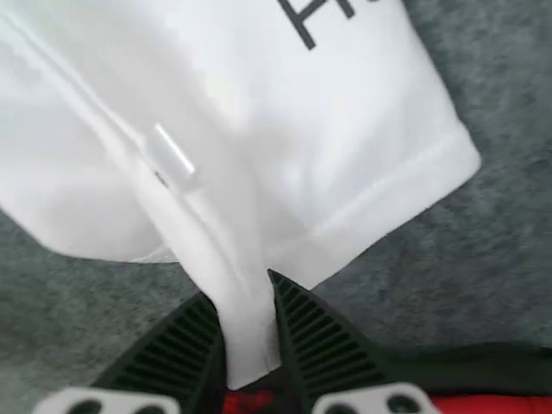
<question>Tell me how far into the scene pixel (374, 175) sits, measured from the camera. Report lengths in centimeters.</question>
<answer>about 14.7 centimeters</answer>
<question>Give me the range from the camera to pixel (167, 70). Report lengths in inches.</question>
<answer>about 5.2 inches</answer>
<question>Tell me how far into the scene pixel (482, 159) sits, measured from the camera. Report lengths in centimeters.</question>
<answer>about 15.8 centimeters</answer>
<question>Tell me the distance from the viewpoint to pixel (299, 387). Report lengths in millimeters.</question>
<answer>about 82 millimeters</answer>
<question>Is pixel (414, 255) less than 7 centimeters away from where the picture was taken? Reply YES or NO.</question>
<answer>NO</answer>
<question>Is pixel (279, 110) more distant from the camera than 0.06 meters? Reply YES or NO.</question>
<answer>YES</answer>
